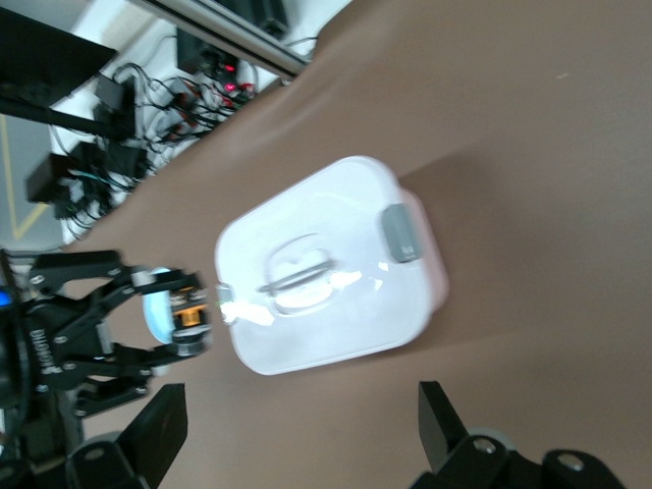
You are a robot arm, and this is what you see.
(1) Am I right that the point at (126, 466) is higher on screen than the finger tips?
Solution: no
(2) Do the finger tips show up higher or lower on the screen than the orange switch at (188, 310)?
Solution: lower
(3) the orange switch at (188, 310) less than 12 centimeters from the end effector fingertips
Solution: no
